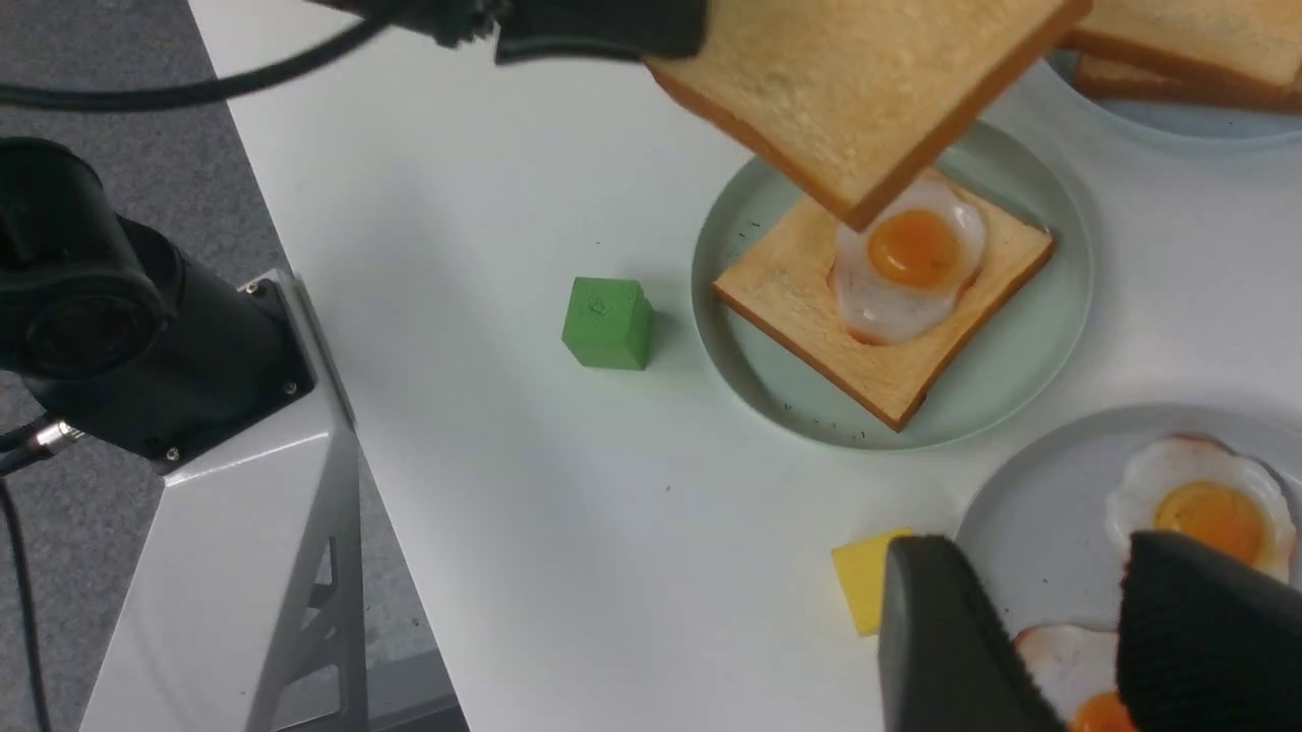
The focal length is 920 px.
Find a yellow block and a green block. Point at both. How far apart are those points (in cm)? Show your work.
Yellow block: pixel (861, 557), depth ~ 38.0 cm
Green block: pixel (607, 318), depth ~ 44.8 cm
Offset across the image ~ 15.0 cm
Depth offset = 44.8 - 38.0 = 6.8 cm
Straight-line distance = sqrt(offset across the image**2 + depth offset**2) = sqrt(15.0**2 + 6.8**2) = 16.5 cm
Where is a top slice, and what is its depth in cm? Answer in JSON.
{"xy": [842, 82], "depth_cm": 32.6}
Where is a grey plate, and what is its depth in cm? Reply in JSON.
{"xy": [1032, 535], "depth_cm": 39.8}
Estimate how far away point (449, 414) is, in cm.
48.9
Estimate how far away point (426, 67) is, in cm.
58.5
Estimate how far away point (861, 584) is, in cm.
37.6
